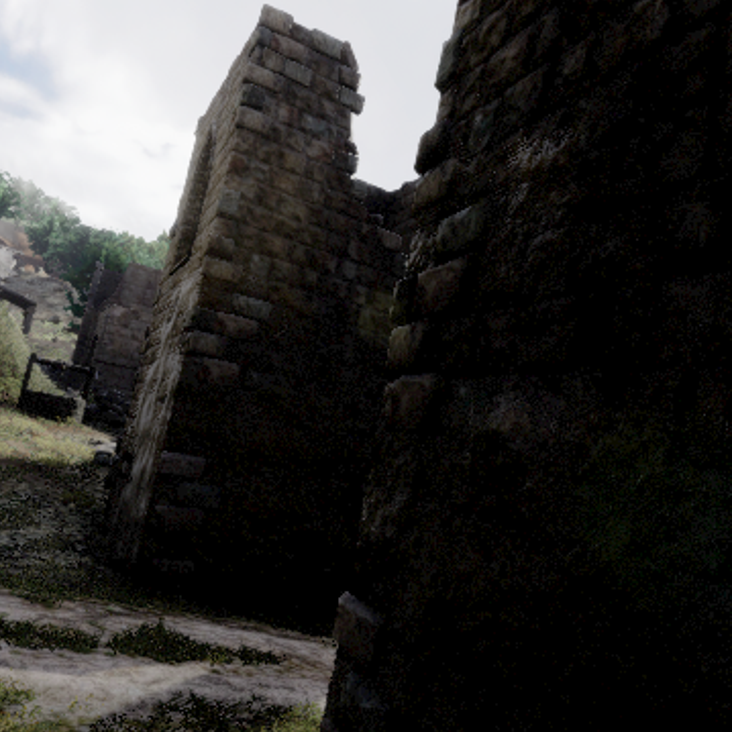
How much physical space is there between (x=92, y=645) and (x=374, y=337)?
24.1 feet

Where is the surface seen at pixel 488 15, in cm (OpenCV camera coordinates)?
(98, -277, 504)

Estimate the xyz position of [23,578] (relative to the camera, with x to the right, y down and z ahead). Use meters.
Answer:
(-4.69, 2.94, 9.78)

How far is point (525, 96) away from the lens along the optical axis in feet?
13.9

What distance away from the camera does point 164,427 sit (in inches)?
459

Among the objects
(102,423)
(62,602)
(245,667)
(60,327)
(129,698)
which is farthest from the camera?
(60,327)

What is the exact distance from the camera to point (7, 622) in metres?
7.52

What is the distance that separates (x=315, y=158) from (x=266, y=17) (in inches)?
103

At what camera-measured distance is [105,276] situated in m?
54.2

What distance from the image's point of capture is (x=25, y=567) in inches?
416

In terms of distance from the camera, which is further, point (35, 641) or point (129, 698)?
point (35, 641)

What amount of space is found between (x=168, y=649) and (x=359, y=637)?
3965mm

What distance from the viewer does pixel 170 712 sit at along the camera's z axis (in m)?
6.16

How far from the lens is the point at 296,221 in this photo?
12429mm

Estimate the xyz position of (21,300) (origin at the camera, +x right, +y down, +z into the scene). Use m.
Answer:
(-22.48, -4.38, 46.39)

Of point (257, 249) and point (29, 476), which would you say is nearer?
point (257, 249)

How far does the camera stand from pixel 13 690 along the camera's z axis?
583cm

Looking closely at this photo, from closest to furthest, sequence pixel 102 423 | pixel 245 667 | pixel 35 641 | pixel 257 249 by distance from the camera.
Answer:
pixel 35 641, pixel 245 667, pixel 257 249, pixel 102 423

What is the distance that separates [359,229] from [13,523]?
8.84 meters

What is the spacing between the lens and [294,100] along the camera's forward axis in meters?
12.5

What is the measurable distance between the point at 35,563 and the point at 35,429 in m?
11.8

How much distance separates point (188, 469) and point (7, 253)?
44.5 meters

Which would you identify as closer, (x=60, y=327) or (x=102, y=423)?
(x=102, y=423)
